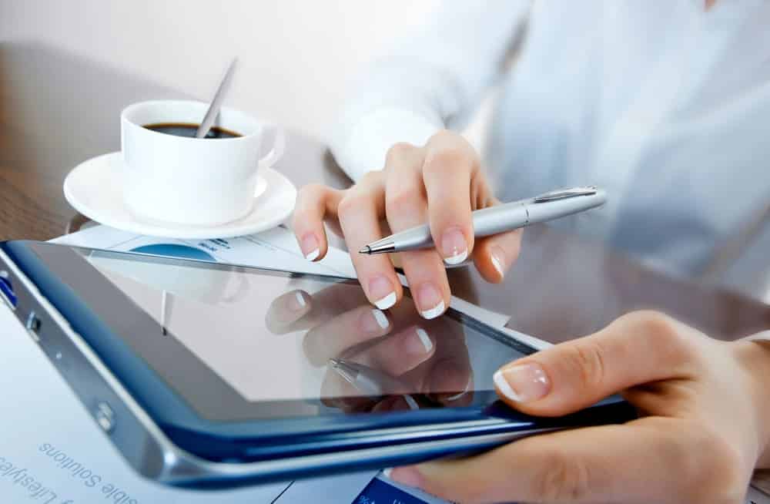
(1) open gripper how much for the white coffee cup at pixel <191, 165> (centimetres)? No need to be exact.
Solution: 9 cm.
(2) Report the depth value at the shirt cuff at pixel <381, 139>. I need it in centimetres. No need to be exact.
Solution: 68 cm.
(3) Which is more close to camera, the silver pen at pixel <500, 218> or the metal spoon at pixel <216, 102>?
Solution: The silver pen.
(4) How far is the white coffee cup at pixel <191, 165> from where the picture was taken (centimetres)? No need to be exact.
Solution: 55 cm.
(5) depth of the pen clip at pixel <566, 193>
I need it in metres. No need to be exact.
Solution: 0.54 m.
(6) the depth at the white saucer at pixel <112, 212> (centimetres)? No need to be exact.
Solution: 55 cm.
